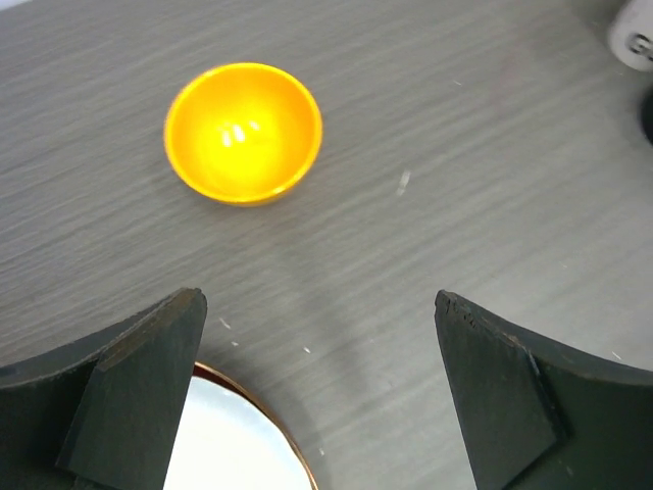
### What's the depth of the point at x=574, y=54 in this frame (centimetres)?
Roughly 37.5 cm from the viewpoint.

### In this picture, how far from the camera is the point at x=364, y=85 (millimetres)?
Somewhere near 364 mm.

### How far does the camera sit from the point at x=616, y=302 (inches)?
The point at x=616, y=302 sits about 12.5 in away.

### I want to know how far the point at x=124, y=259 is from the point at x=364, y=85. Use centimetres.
They're about 25.6 cm apart.

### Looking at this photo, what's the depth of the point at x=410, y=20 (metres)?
Its depth is about 0.382 m.

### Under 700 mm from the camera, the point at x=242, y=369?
yep

